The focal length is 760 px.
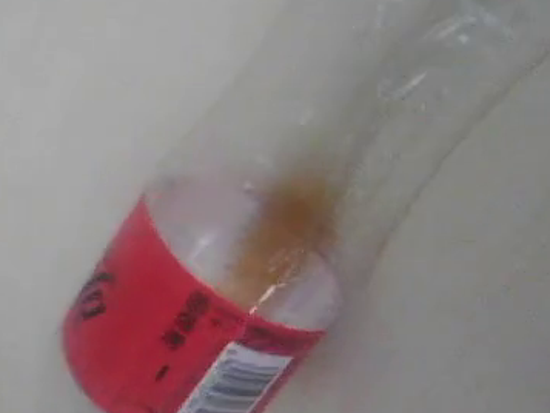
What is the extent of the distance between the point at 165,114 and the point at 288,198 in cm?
5.6

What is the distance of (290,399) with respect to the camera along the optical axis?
242mm

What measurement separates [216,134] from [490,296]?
0.101 m

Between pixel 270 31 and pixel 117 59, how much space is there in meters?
0.060

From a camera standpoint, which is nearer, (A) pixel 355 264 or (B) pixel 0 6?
(A) pixel 355 264

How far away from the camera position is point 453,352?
21.8 cm

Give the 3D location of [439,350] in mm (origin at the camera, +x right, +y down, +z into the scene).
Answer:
(48, 42, 220)

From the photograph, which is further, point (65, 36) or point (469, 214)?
point (65, 36)

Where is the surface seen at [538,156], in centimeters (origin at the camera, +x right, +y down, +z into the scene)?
(7.1, -1.3, 20.5)

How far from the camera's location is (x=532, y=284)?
208 mm

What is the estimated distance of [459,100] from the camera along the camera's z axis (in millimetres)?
214

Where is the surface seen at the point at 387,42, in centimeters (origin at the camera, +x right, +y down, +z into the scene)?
(3.3, -4.8, 22.2)

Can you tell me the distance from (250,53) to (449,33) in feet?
0.211

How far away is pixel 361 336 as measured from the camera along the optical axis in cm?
23.1

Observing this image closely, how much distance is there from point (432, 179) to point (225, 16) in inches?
3.41

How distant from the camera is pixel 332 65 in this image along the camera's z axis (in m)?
0.231

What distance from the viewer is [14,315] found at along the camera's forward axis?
29.4 centimetres

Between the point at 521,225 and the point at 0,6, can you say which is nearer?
the point at 521,225

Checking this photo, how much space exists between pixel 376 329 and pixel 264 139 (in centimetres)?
6.9

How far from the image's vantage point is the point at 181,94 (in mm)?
256

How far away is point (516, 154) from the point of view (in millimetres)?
208
